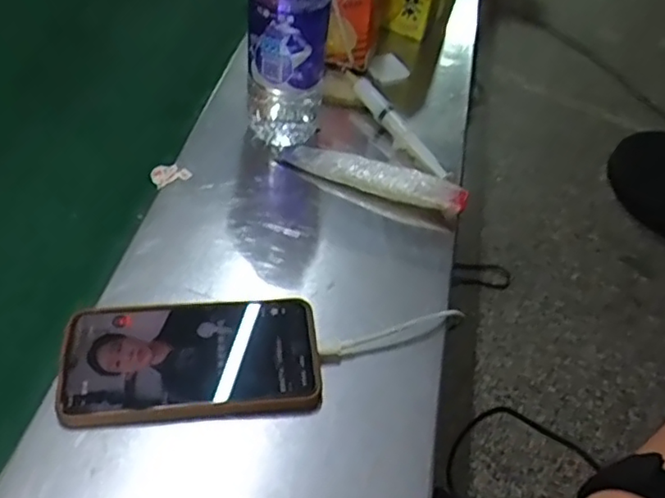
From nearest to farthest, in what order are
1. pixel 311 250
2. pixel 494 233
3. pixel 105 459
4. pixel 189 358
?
pixel 105 459 < pixel 189 358 < pixel 311 250 < pixel 494 233

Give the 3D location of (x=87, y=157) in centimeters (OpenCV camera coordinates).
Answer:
(-21.0, -7.8, 53.3)

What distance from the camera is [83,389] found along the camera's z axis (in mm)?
373

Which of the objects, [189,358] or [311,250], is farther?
[311,250]

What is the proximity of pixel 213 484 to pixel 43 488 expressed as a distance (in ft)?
0.306

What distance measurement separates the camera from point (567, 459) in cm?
112.7

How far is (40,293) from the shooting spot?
0.443 meters

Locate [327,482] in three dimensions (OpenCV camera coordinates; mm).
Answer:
(-3, 138, 369)

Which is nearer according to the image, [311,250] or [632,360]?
[311,250]

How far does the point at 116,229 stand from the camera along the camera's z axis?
0.484 meters

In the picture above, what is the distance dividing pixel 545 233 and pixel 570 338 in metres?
0.259

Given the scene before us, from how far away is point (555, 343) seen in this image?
1292 millimetres

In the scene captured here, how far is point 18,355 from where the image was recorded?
41.1 cm

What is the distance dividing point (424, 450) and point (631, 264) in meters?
1.178

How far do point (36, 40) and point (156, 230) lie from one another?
1.045 ft

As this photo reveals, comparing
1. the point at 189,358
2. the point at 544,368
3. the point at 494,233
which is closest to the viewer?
the point at 189,358

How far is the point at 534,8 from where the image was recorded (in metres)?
1.853

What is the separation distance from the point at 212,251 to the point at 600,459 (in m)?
0.929

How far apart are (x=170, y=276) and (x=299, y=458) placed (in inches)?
6.36

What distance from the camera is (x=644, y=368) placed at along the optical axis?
1.236m

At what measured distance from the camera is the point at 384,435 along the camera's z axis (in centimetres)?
39.0

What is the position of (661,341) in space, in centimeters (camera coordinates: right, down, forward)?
(67.0, 19.0, 126.6)
